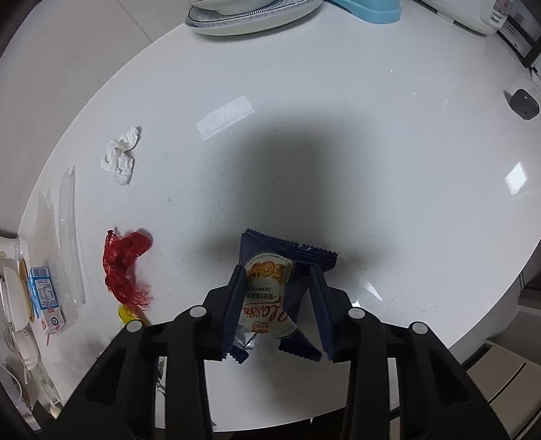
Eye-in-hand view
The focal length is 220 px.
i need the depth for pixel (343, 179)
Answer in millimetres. 151 mm
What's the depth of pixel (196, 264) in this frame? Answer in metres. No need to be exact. 0.16 m
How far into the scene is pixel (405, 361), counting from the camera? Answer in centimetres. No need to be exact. 5 cm
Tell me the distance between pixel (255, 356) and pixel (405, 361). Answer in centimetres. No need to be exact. 13 cm
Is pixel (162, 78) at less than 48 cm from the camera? yep
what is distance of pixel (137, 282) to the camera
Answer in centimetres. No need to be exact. 17 cm
